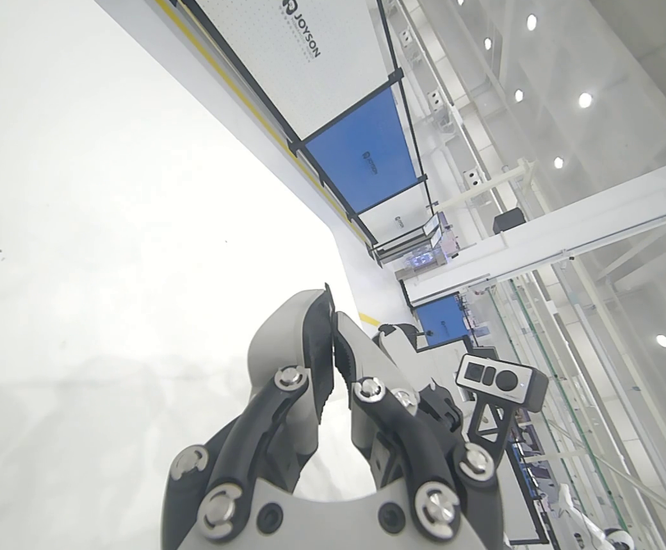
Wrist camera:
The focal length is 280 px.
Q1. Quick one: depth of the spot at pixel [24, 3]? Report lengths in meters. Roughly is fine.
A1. Around 0.20 meters.

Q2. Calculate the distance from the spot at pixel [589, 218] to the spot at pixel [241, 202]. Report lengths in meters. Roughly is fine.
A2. Around 3.13 meters.

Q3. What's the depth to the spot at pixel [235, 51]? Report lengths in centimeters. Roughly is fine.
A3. Around 150 centimeters.

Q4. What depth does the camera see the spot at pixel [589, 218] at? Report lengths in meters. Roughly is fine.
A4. Around 2.52 meters.

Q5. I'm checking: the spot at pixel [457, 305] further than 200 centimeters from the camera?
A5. Yes.

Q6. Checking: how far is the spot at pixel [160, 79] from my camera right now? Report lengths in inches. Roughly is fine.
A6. Around 13 inches.

